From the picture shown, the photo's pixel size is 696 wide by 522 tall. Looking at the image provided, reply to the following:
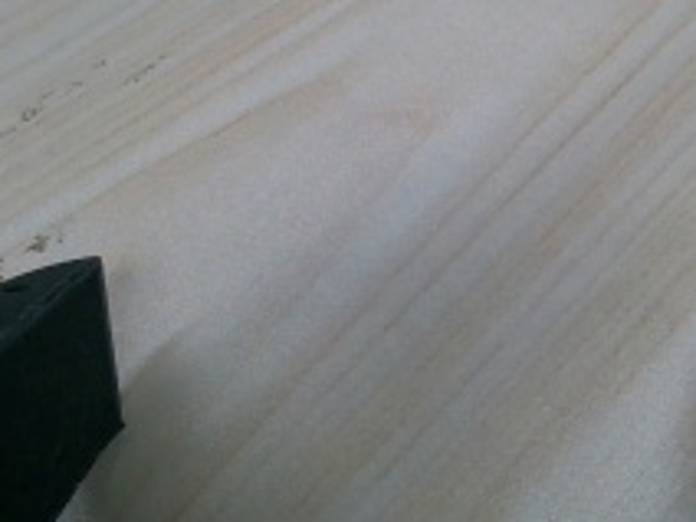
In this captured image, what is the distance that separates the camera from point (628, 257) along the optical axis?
0.105m

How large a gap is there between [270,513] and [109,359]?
2.9cm

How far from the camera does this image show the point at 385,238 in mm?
109

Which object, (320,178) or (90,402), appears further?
(320,178)

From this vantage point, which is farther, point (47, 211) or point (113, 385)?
point (47, 211)

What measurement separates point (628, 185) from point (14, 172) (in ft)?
0.323

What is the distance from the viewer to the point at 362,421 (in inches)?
3.84

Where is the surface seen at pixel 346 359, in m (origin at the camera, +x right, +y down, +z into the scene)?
(0.000, 0.014, 0.101)

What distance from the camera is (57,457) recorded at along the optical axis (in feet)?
0.247

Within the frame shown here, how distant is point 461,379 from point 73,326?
0.050 meters

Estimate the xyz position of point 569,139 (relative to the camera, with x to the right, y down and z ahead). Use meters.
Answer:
(0.037, -0.020, 0.115)

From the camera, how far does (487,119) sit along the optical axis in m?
0.117

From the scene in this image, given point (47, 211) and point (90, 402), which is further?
point (47, 211)

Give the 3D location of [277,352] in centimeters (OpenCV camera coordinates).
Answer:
(-1.0, 1.3, 10.2)

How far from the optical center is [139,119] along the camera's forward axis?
4.76 inches

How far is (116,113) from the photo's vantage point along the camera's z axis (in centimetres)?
12.2

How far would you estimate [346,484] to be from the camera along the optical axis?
9.4 centimetres

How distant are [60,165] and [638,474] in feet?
0.323

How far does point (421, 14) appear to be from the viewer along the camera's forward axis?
12.7 centimetres

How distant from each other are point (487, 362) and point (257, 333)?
0.033 meters

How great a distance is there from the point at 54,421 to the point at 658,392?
0.076 meters
